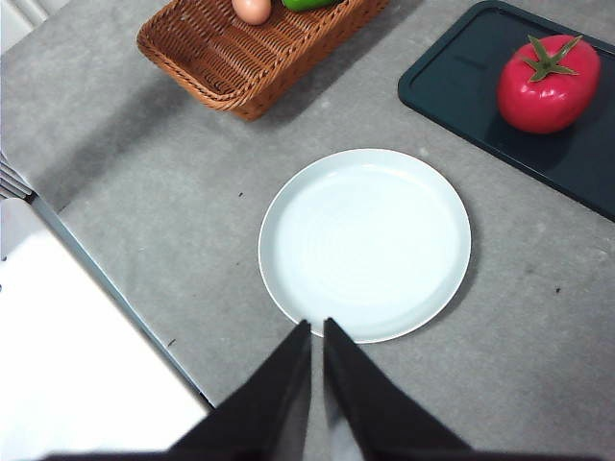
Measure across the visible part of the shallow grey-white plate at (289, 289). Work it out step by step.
Real size ≈ 18.6 cm
Opposite edges: (267, 210), (464, 276)
Size in the image = √((464 − 267)² + (276 − 210)²) = 208 px
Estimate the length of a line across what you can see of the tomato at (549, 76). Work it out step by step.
Real size ≈ 8.1 cm
Opposite edges: (549, 36), (549, 133)
Size in the image = 133 − 36 = 97 px
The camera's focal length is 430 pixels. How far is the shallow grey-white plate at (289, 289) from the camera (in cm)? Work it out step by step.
Distance = focal length × real size / size in the image = 430 × 18.6 / 208 = 38.5 cm
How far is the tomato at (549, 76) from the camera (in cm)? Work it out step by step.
Distance = focal length × real size / size in the image = 430 × 8.1 / 97 = 35.9 cm
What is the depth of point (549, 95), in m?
0.35
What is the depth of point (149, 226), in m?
0.46
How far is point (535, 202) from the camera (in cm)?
37.7
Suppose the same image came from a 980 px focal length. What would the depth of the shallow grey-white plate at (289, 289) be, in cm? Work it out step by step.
Distance = focal length × real size / size in the image = 980 × 18.6 / 208 = 87.6 cm
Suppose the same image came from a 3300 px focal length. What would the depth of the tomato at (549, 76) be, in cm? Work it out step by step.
Distance = focal length × real size / size in the image = 3300 × 8.1 / 97 = 275.6 cm
